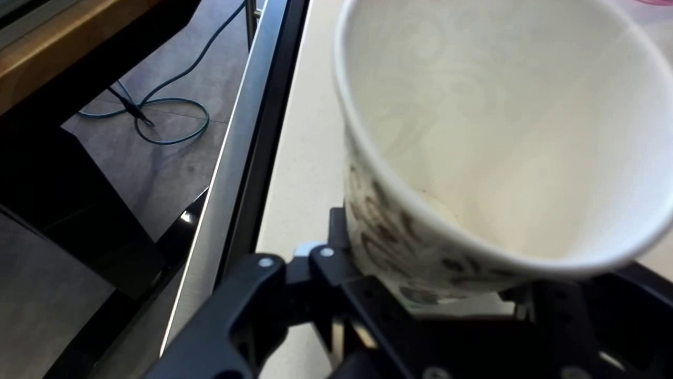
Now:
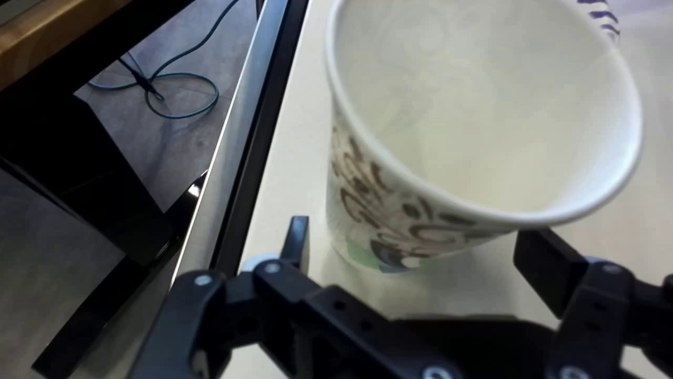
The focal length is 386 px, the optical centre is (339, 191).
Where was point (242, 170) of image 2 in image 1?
[240, 203]
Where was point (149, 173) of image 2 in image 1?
[139, 202]
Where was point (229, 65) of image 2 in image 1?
[219, 88]
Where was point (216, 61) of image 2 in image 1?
[206, 85]
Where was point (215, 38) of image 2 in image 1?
[204, 63]
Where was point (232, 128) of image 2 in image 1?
[229, 159]
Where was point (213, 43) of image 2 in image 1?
[202, 68]
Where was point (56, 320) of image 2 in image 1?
[43, 359]
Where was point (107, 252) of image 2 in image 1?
[96, 286]
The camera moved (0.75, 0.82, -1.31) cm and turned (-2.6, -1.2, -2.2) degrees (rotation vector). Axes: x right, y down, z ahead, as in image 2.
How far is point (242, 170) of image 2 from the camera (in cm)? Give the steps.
In image 1: (240, 203)
Lens distortion: small
Without the rotation = (240, 203) rotated by (2.6, 1.2, 2.2) degrees = (249, 182)
Disparity in y = 182 - 170 = 12 px
Pixels from centre = 182 - 191 = -9 px
Depth = (focal length · move down - pixels from centre · move ahead) / disparity = (386 · 0.82 - (-9) · (-1.31)) / 12 = (316.52 - 11.79) / 12 = 304.73 / 12 = 25.4 cm
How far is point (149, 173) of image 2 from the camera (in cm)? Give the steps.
In image 1: (139, 202)
Lens distortion: small
Without the rotation = (139, 202) rotated by (2.6, 1.2, 2.2) degrees = (149, 177)
Disparity in y = 177 - 173 = 4 px, too small to triangulate
Depth ≈ 106.1 cm
